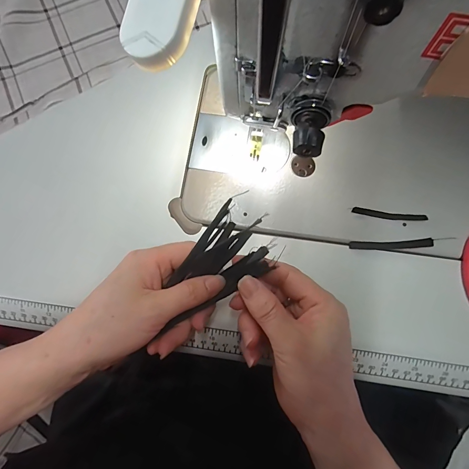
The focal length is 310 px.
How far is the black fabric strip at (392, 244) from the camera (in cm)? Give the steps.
Edges: (348, 247), (433, 243)
Actual size ≈ 7.7 cm
Size in the image = √((433 - 348)² + (247 - 243)²) = 85 px
Depth = focal length × actual size / size in the image = 310 × 7.7 / 85 = 28.1 cm
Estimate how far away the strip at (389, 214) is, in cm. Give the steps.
Edges: (350, 210), (427, 220)
Actual size ≈ 7.2 cm
Size in the image = √((427 - 350)² + (220 - 210)²) = 78 px
Depth = focal length × actual size / size in the image = 310 × 7.2 / 78 = 28.6 cm
